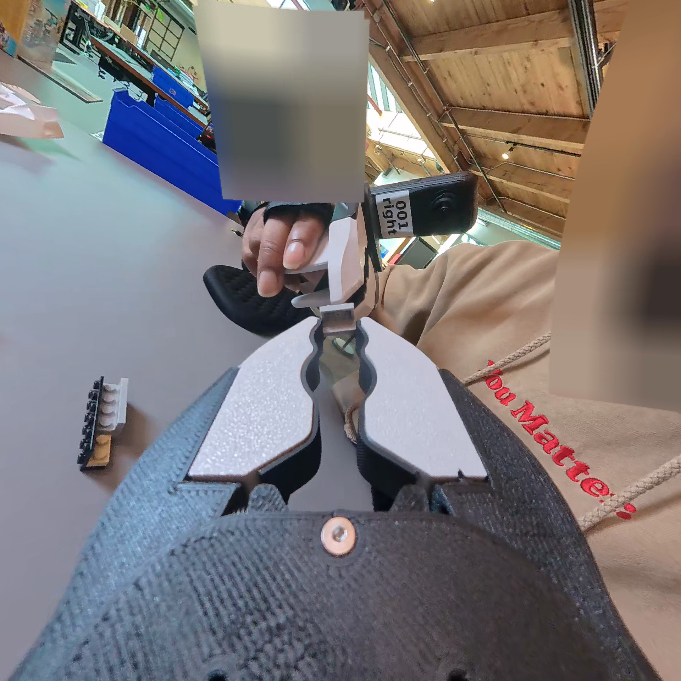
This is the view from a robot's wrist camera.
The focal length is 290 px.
Can you tell how far the point at <488, 67> is from the camera, in m? Format: JSON
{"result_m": 3.467}
depth of the point at <135, 481>
(Unit: m) Format: JSON
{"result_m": 0.062}
Estimate the true distance between the point at <189, 121> and the point at <488, 67>. (Unit: m) Format: JSON
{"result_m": 4.180}
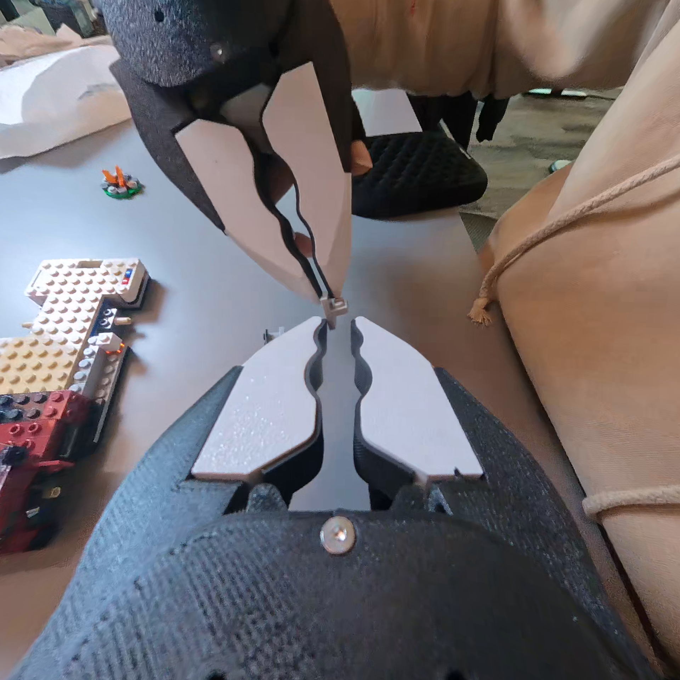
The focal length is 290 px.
Can you tell how far the point at <517, 102> is from the camera, in m? Format: JSON
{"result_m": 2.458}
depth of the point at <477, 555>
(Unit: m) Format: JSON
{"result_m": 0.047}
Estimate the true distance between the point at <97, 318> and the point at <402, 15>. (Unit: m) Format: JSON
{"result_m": 0.299}
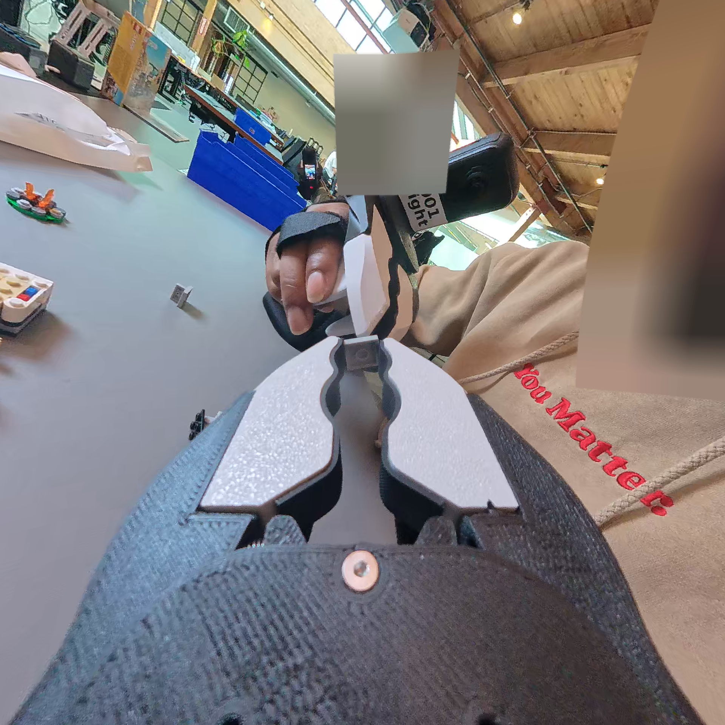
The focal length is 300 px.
Can you tell how far the point at <12, 487> is from the camera, in m? Format: JSON
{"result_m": 0.120}
depth of the point at <70, 115>
(Unit: m) Format: JSON
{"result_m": 0.344}
Estimate the true distance between the point at <113, 482> and the point at <87, 509>. (Unit: m) Format: JSON
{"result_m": 0.014}
